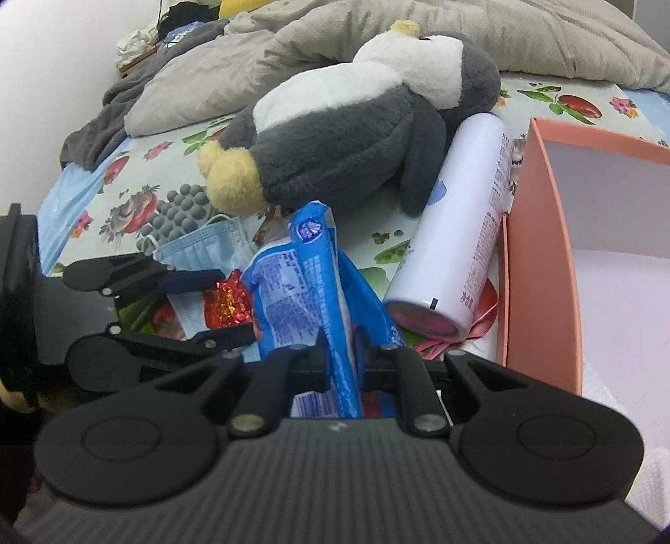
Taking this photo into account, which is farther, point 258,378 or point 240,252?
point 240,252

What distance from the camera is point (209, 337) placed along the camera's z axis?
0.618 feet

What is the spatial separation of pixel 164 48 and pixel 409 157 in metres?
1.524

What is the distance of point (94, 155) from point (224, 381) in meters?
0.736

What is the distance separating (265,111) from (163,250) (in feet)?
0.503

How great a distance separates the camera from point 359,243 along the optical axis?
0.858 feet

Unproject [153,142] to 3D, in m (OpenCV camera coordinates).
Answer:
(-0.335, -0.210, 0.459)

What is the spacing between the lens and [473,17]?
1.017ft

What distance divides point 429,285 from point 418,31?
0.815 ft

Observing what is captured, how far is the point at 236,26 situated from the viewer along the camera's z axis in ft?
1.862

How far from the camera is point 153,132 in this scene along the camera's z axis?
19.02 inches

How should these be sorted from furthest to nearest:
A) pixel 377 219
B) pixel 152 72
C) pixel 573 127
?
pixel 152 72 → pixel 377 219 → pixel 573 127

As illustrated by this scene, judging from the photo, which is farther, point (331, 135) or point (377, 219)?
point (377, 219)

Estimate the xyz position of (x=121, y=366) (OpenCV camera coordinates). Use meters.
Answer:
(-0.122, 0.060, 0.136)

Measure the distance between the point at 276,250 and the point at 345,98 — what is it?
121 mm

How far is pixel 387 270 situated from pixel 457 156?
108 millimetres

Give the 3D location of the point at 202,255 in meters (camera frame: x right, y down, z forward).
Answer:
(-0.123, -0.003, 0.261)

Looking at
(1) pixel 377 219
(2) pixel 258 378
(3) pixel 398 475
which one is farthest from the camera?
(1) pixel 377 219

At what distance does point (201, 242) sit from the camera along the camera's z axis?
261 millimetres

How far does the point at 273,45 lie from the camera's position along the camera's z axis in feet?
1.171

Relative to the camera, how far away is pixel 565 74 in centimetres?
32.0

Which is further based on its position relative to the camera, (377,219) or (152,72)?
(152,72)

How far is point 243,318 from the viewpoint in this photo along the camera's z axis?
0.741 ft
